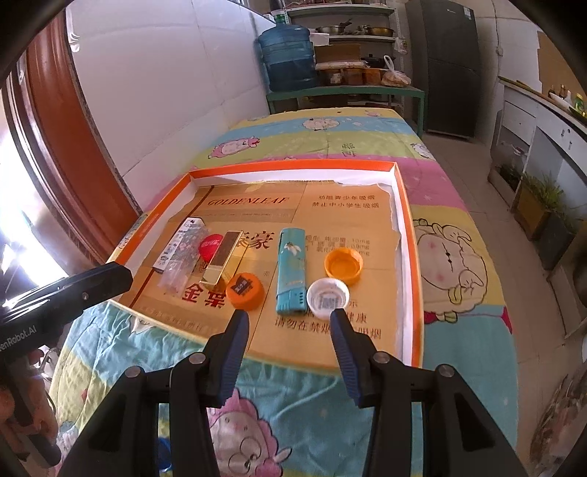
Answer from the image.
**Is the spot at 276,394 nearer to the camera than the spot at 276,130, or the other way round?
1: the spot at 276,130 2: the spot at 276,394**
2

**How far do you reckon the spot at 276,394 is from the spot at 244,391?**
2.3 centimetres

**I want to know how far the spot at 235,236 is from the camera.
1: 11.0 centimetres 2: 37.1 centimetres 3: 6.0 centimetres 4: 20.3 centimetres**
4

